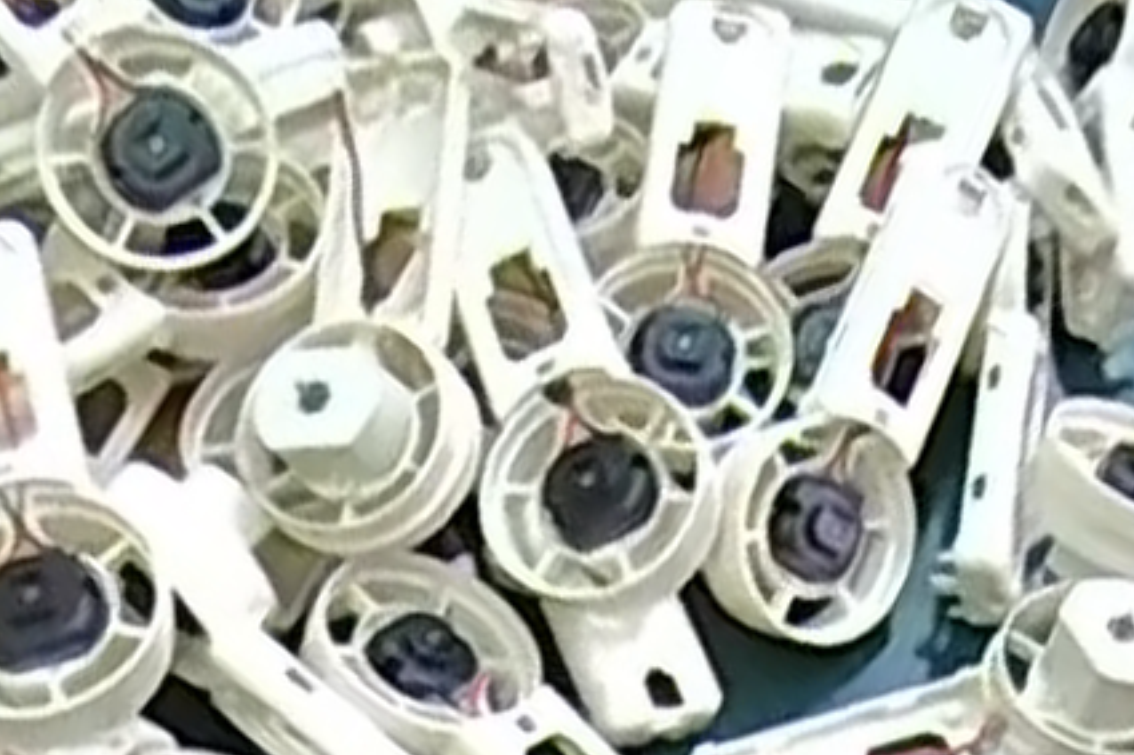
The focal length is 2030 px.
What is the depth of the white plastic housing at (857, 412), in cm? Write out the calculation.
Opposite edges: (925, 153), (777, 643)
Actual size ≈ 9.3 cm
Apparent size = sqrt((925 - 777)^2 + (643 - 153)^2) = 512 px
Distance = focal length * actual size / apparent size = 2030 * 9.3 / 512 = 36.9 cm
